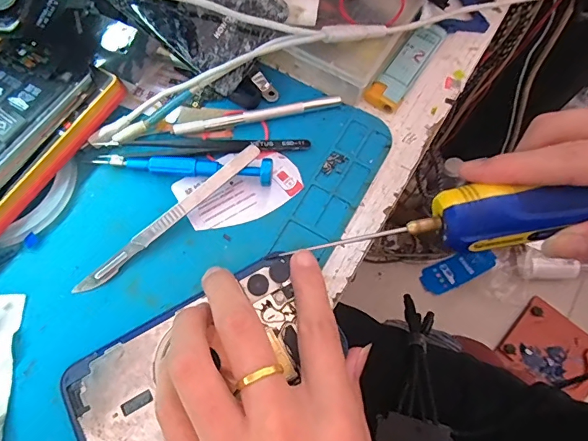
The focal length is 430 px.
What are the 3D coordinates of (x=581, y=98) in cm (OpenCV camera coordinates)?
(70.2, -30.1, 112.3)

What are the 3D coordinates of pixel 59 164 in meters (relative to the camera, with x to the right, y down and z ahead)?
(-0.147, -0.035, 0.258)

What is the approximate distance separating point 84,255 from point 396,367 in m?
0.331

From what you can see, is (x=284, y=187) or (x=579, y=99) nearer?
(x=284, y=187)

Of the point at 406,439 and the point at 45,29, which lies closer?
the point at 45,29

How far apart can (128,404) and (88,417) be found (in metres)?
0.021

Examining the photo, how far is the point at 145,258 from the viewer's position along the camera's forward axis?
0.812ft

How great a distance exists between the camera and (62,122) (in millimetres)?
265

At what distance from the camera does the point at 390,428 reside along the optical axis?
1.315 feet

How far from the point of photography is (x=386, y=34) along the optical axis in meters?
0.280

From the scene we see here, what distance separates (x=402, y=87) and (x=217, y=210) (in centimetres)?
15.0

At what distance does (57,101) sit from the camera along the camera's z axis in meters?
0.261

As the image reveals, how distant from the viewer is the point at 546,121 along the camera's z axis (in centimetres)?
23.8

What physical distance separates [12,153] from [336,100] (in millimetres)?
209

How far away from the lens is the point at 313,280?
0.758 feet

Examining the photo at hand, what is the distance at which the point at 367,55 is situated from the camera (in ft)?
0.929

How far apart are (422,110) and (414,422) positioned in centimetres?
28.0

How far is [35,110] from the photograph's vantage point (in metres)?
0.256

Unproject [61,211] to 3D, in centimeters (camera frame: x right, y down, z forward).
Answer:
(-14.4, -0.6, 25.5)

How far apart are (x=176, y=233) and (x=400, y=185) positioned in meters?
0.143

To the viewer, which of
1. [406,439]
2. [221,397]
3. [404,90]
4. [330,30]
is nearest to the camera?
[221,397]

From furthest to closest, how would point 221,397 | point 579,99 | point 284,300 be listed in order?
point 579,99, point 284,300, point 221,397
